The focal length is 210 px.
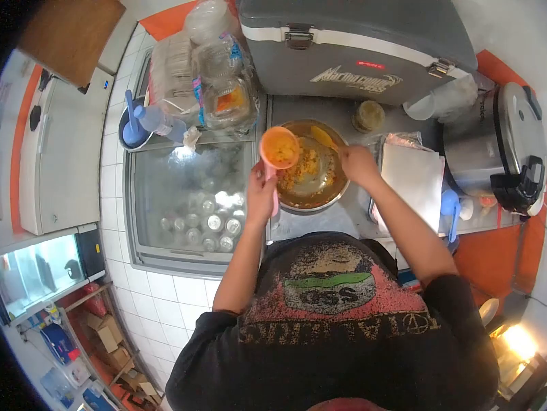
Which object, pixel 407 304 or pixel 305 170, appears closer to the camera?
pixel 407 304

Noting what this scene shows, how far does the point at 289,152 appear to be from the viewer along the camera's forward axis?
48.7 cm

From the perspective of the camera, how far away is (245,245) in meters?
0.44

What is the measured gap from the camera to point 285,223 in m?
0.64

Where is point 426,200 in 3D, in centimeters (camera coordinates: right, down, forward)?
(51.5, -1.4, 57.9)

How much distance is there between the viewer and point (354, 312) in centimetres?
21.7

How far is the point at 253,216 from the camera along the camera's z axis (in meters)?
0.45

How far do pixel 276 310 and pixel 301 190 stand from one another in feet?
1.41

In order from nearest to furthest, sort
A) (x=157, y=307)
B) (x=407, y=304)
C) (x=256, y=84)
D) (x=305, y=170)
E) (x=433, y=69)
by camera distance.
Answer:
(x=407, y=304) → (x=433, y=69) → (x=256, y=84) → (x=305, y=170) → (x=157, y=307)

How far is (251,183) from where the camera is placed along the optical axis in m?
0.48

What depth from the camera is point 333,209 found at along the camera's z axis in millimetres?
642

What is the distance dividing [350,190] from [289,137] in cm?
28.4

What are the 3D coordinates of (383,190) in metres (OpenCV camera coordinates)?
(0.212, -0.028, 0.368)

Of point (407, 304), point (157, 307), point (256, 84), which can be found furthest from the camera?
point (157, 307)

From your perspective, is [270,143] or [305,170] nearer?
[270,143]

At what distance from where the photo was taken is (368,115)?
52.7 centimetres

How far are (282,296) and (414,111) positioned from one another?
0.72 metres

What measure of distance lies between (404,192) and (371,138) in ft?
0.67

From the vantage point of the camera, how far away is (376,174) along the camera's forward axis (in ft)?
1.25

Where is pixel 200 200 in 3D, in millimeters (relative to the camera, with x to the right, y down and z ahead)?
(-312, -21, 864)

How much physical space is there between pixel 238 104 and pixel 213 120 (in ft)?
0.26

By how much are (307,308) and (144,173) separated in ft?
2.62
